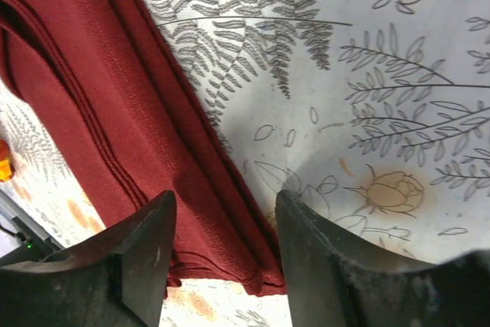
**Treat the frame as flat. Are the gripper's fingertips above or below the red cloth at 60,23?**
below

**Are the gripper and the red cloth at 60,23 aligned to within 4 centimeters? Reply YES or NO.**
NO

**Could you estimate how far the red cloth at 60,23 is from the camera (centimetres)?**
18.5

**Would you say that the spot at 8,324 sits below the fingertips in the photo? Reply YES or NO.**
YES

